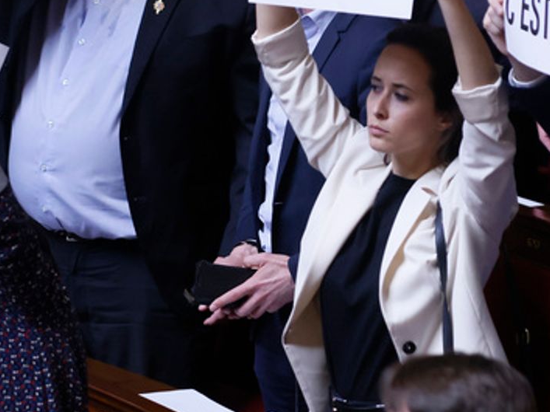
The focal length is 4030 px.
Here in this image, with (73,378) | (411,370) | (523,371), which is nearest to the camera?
(411,370)

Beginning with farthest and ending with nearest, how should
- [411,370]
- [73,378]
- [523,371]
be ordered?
[523,371]
[73,378]
[411,370]

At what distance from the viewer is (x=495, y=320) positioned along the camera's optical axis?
31.8ft

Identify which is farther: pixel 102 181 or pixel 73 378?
pixel 102 181

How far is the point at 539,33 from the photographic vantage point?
7.24m

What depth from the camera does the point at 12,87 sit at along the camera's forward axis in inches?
408

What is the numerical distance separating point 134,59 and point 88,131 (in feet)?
0.70

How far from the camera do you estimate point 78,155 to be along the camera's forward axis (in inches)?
395

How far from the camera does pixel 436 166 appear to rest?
8.33 metres

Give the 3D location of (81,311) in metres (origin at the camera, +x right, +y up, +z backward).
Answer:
(-0.49, -0.27, -10.20)

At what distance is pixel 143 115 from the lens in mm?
9989

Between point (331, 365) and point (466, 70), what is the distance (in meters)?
0.91

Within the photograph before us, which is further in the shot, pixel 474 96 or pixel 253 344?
pixel 253 344

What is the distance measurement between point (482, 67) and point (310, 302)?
2.79 ft

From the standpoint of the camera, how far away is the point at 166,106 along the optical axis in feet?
32.8

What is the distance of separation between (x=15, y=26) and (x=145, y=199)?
67 centimetres

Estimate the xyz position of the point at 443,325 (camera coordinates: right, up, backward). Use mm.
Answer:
(336, -239, -8067)

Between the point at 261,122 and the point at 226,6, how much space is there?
45cm

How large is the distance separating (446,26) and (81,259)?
1.62 m

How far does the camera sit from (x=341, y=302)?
829 centimetres

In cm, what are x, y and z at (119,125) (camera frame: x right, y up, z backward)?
(-39, 20, -1001)

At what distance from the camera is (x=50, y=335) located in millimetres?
7465
